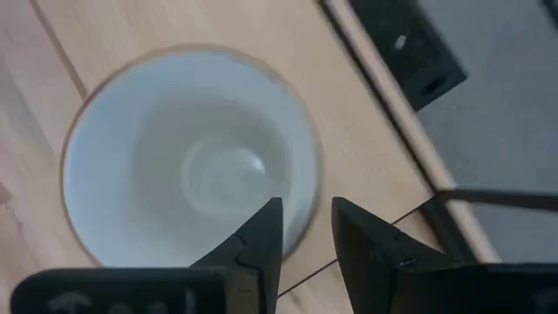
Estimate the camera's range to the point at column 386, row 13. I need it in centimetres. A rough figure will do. approx. 59 centimetres
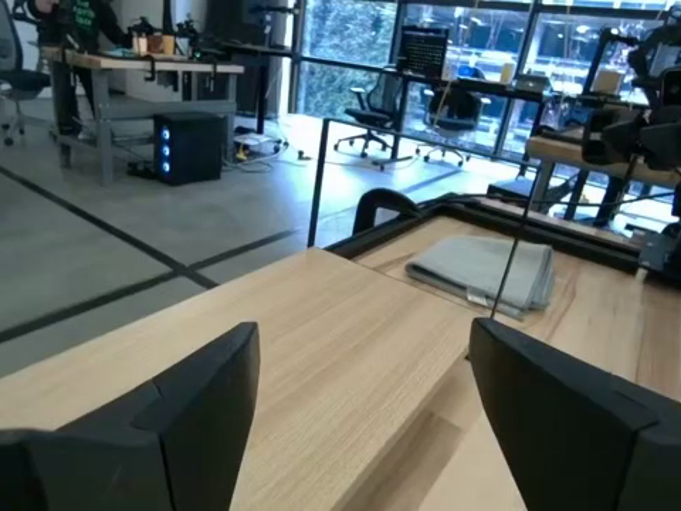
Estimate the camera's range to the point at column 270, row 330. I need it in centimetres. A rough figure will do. approx. 35 centimetres
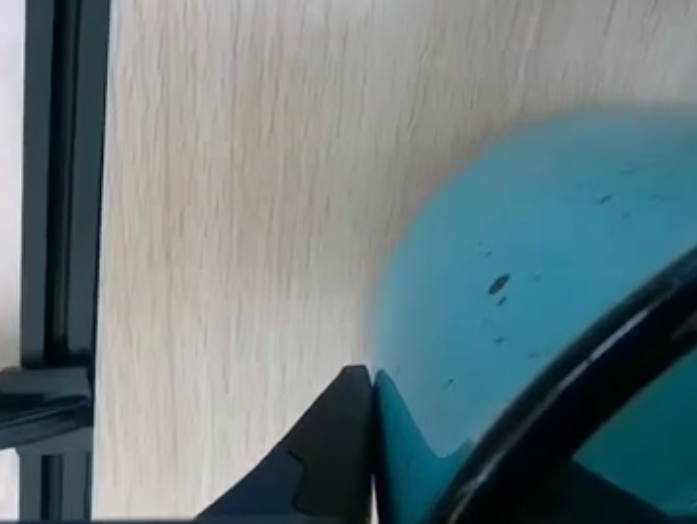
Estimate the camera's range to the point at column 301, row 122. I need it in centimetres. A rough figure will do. approx. 14 centimetres
